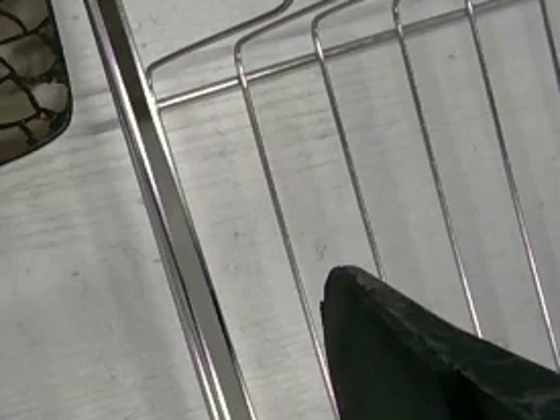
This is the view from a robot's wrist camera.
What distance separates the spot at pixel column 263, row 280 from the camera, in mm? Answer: ~295 mm
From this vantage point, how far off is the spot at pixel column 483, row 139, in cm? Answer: ~33.4 cm
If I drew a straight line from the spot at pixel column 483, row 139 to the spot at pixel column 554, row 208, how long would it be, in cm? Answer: ~4.3 cm
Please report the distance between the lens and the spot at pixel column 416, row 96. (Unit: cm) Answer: ~32.1 cm
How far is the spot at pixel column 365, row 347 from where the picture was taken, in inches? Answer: ~5.0 in
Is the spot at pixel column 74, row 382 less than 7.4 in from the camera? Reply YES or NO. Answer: NO
